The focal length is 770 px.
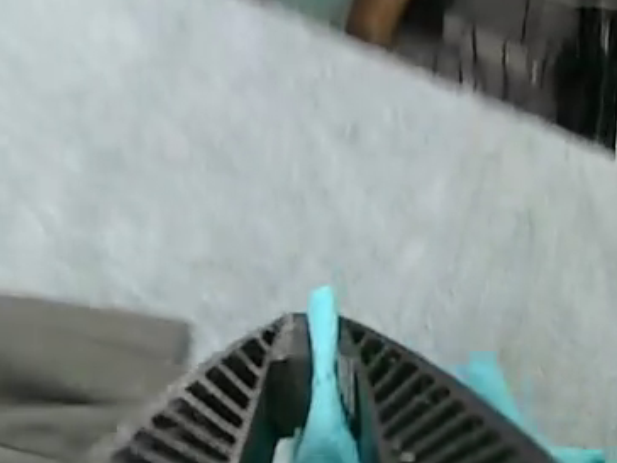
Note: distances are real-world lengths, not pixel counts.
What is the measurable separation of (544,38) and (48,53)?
127.6 centimetres

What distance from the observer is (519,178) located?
42.4 centimetres

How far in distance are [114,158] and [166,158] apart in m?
0.02

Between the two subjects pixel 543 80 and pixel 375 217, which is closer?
pixel 375 217

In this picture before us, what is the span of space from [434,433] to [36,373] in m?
0.28

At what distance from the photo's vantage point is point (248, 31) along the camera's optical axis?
0.42m

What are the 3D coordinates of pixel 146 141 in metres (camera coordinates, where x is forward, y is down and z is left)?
(0.384, -0.044, 0.079)

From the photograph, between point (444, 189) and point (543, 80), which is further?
point (543, 80)

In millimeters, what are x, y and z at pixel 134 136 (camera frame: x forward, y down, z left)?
(383, -47, 85)

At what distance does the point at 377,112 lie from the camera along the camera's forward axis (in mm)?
418

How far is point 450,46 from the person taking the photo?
56.00 inches

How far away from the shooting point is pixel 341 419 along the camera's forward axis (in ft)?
0.39

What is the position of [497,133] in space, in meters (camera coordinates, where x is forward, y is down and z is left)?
(0.431, -0.056, -0.108)

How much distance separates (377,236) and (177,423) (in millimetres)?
301

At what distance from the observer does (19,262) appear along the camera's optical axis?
35.5 cm

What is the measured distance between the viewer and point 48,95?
38.0 centimetres

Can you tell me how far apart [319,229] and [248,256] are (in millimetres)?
39

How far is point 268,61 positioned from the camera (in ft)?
1.35

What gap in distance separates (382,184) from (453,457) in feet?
1.04

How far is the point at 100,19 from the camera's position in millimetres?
399
